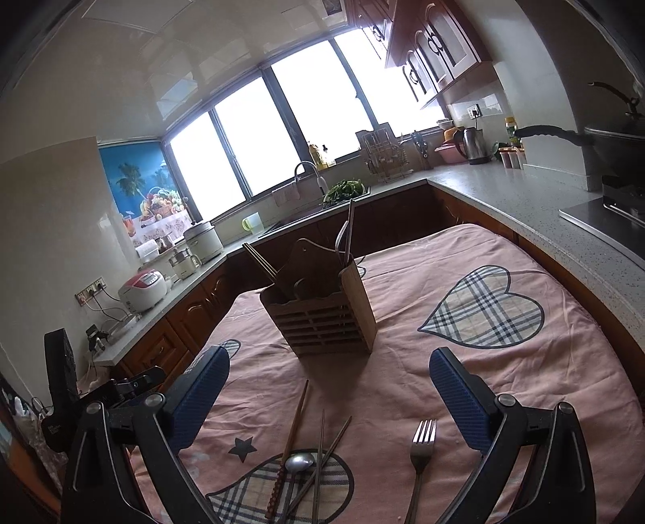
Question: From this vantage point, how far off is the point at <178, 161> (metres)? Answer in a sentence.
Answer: From the lens, the point at <178, 161> is about 2.15 m away.

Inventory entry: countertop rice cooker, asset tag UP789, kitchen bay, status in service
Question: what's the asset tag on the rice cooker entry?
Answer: UP789

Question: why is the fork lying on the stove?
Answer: It isn't on the stove, it's lying on the pink cloth.

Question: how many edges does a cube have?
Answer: A cube has 12 edges.

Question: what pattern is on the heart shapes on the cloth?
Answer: The hearts have a plaid check pattern.

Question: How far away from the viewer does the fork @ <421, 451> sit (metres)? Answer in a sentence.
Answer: From the viewpoint of this photo, the fork @ <421, 451> is 0.19 m away.

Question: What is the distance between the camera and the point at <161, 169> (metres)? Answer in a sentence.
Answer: Measured from the camera, the point at <161, 169> is 1.97 m away.

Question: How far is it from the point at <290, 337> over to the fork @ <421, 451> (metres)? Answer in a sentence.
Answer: The actual distance between the point at <290, 337> and the fork @ <421, 451> is close to 0.28 m.

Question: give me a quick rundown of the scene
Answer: It's a kitchen with a counter running along the walls under a wide, bright window, with reddish-brown wood cabinets. In front is a surface covered with a pink cloth, holding a slatted utensil holder, chopsticks, a spoon and a fork. Two dark gripper jaws with blue pads reach in from the bottom.

